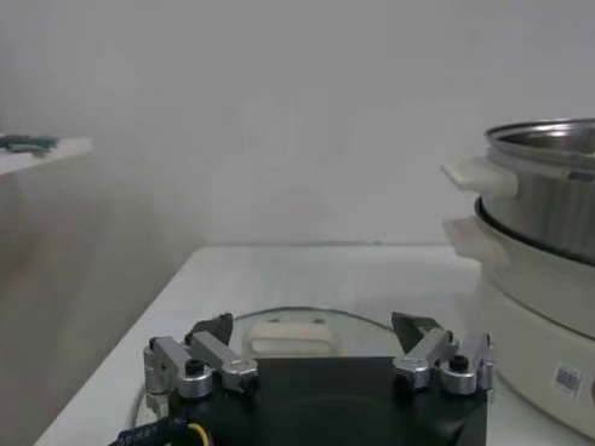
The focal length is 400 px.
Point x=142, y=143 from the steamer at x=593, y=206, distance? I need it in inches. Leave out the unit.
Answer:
24.7
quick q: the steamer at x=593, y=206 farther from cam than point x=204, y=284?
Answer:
no
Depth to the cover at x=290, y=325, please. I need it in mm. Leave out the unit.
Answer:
352
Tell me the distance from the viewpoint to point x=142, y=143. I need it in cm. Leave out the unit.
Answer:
67.2
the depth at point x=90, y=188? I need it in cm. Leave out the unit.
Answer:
70.2
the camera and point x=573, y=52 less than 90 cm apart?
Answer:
yes
